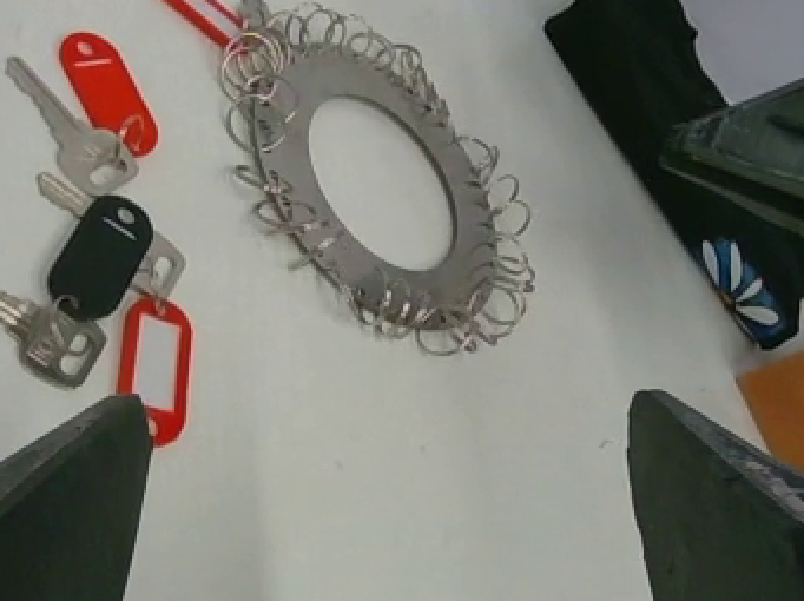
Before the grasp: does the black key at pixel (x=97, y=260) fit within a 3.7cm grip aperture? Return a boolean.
True
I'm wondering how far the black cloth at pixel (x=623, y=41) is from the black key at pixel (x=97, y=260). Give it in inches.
About 16.9in.
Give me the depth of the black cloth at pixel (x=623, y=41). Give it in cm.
About 59.9cm.
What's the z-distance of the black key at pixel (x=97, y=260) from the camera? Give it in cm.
About 27.5cm.
